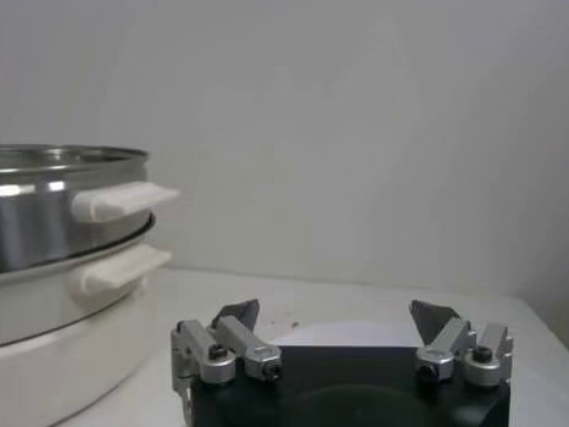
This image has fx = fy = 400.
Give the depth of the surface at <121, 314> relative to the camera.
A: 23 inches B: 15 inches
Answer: B: 15 inches
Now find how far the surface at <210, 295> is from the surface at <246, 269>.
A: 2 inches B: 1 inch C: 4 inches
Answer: C: 4 inches
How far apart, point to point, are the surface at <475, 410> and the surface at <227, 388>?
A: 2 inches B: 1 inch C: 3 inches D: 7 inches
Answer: C: 3 inches
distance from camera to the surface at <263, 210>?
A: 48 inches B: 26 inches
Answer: B: 26 inches
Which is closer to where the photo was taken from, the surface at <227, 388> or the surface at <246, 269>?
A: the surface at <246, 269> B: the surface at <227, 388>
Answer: B: the surface at <227, 388>
